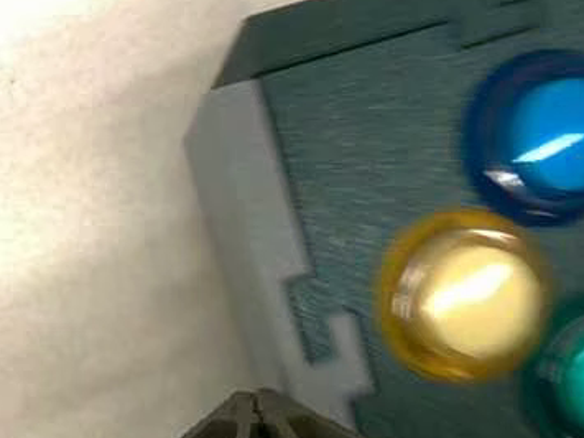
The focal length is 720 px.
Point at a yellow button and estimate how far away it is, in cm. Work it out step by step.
Position in the image: (464, 293)
Edges: (373, 305), (548, 285)
Size in pixels = √((548 - 373)² + (305 - 285)²) = 176 px
Actual size ≈ 3.4 cm
Distance from the camera = focal length · actual size / size in pixels = 720 · 3.4 / 176 = 13.9 cm
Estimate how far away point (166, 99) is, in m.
0.21
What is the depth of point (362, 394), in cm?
14.1
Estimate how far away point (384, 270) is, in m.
0.14
